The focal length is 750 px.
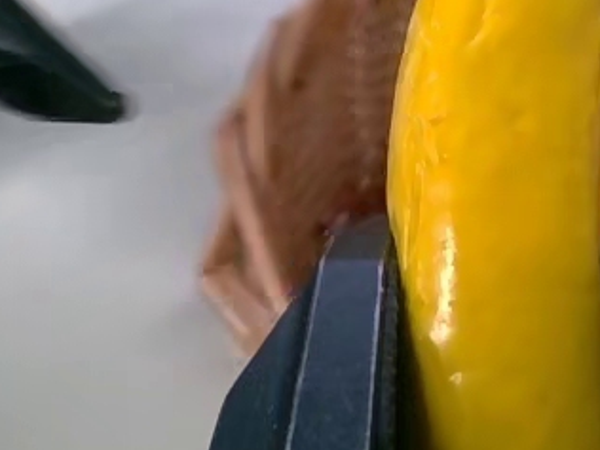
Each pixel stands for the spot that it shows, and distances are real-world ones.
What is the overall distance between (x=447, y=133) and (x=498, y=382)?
25 mm

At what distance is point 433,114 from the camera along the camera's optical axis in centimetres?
7.7

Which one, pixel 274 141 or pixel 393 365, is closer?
pixel 393 365

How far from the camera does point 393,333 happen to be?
71mm

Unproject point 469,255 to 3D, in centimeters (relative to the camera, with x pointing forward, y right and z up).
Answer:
(7.1, 1.6, -0.3)

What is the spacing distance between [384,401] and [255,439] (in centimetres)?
1.1

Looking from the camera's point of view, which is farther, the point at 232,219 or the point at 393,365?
the point at 232,219

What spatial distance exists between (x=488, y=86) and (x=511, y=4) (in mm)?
10

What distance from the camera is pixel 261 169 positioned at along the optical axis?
142 millimetres

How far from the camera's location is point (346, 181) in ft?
0.664

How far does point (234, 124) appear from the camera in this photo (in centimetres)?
15.0

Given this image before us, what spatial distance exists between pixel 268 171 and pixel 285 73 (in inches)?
1.05

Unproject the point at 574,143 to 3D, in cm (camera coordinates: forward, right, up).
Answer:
(7.5, 2.8, 0.8)

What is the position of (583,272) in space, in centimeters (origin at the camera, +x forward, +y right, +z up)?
(7.1, 2.8, -0.5)

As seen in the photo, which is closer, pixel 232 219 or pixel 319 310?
pixel 319 310

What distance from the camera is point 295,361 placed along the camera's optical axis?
6.7cm

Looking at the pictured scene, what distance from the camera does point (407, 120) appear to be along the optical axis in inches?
3.20

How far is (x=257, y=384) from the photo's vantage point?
0.217ft

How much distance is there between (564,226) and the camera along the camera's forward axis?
0.236 ft

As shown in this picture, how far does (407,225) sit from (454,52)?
0.063 feet

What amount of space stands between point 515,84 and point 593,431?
0.035 m
